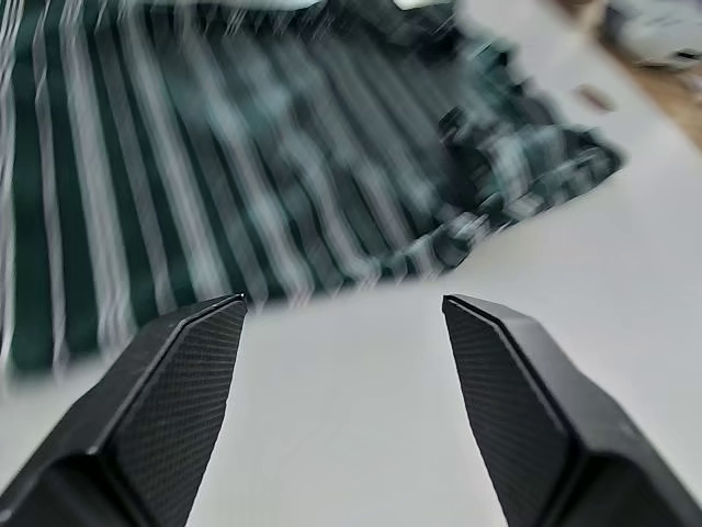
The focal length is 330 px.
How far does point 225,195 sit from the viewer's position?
0.663 ft

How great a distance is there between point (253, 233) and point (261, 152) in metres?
0.066

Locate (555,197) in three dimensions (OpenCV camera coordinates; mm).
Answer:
(167, -70, 270)

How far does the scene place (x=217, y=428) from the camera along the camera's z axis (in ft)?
0.275

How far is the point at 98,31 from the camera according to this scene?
0.228 meters

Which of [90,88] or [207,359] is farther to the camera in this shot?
[90,88]

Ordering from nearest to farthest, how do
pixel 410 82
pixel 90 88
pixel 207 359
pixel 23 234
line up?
pixel 207 359, pixel 23 234, pixel 90 88, pixel 410 82

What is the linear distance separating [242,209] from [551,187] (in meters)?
0.239

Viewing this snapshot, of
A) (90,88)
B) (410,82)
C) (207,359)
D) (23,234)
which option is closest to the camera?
(207,359)

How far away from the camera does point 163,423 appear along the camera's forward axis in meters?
0.060

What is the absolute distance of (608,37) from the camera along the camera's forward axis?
1.636ft

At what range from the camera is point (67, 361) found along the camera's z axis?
5.51 inches

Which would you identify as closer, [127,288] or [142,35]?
[127,288]

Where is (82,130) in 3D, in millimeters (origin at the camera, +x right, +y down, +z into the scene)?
(-156, -90, 194)

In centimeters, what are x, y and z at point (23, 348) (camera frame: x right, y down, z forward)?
(-13.6, 2.7, 13.8)

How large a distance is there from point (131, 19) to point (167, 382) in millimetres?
307

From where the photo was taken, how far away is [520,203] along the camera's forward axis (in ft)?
0.817

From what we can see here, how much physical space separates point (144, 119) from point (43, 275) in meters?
0.117

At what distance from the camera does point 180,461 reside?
66 mm

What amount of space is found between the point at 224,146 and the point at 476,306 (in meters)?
0.201

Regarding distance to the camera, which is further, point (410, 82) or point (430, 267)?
point (410, 82)

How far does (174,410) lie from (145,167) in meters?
0.182

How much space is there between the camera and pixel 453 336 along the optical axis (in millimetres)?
96
